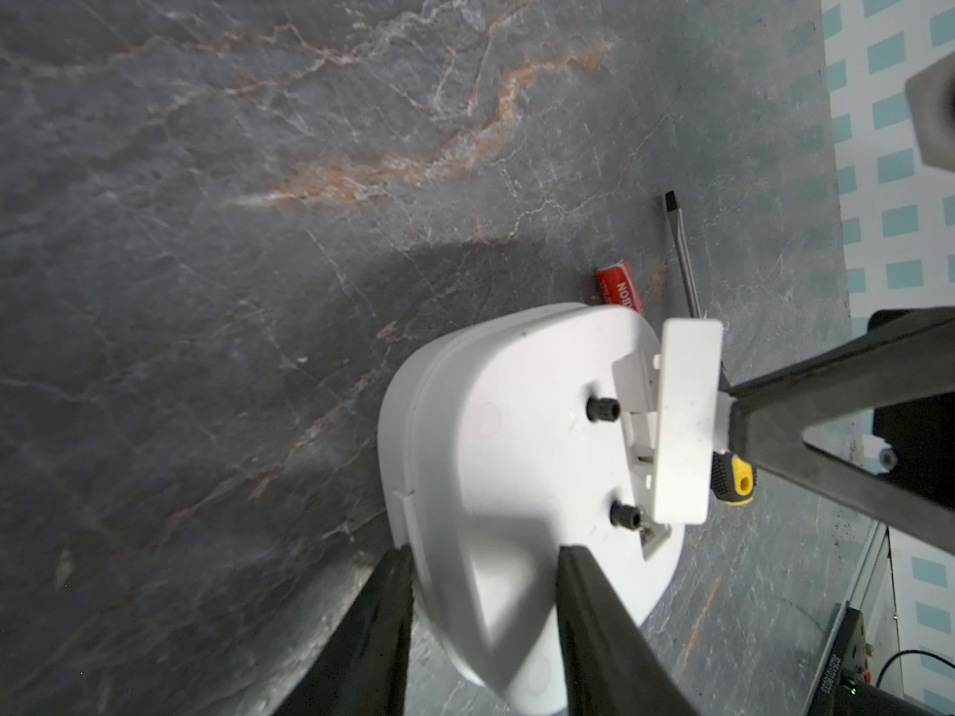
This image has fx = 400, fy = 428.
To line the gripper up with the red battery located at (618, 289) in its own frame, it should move 5.9cm right and 3.2cm up.
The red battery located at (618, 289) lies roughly 12.0cm from the fingertips.
